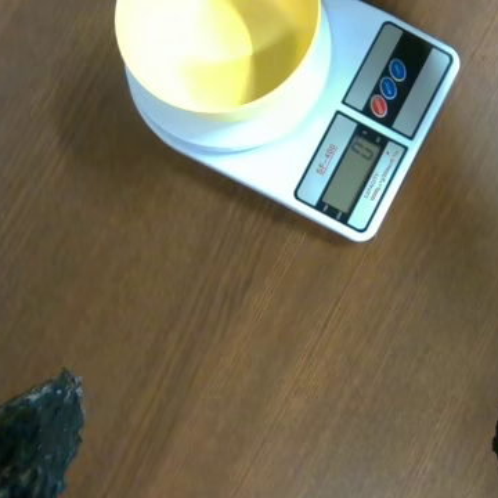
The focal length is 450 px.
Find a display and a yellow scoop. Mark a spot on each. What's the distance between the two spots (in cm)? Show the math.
Display: at (361, 154), depth ≈ 30.9 cm
Yellow scoop: at (210, 50), depth ≈ 29.8 cm
Offset in the image plane ≈ 12.2 cm
Depth offset = 30.9 − 29.8 = 1.1 cm
Distance = √(offset in the image plane² + depth offset²) = √(12.2² + 1.1²) = 12.2 cm
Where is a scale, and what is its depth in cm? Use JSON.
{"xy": [321, 154], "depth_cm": 30.7}
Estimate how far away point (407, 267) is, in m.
0.318
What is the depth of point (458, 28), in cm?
33.1
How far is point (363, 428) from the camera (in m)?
0.310
